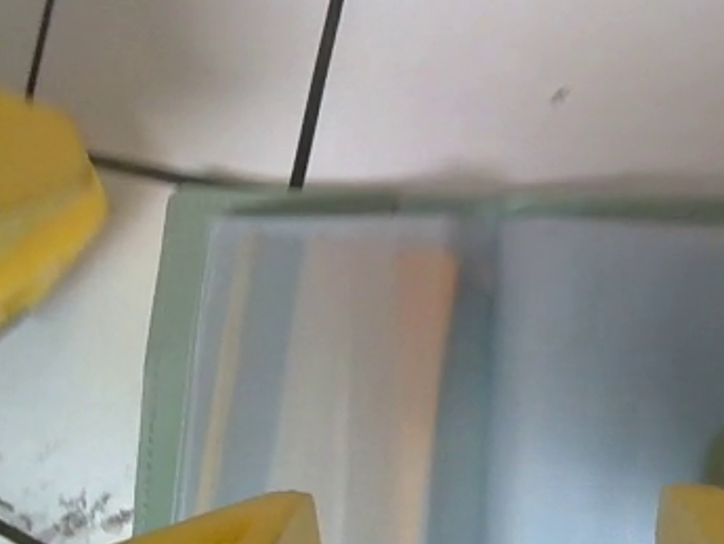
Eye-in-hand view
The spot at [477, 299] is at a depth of 6 inches.
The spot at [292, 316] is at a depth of 7 inches.
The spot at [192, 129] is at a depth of 8 inches.
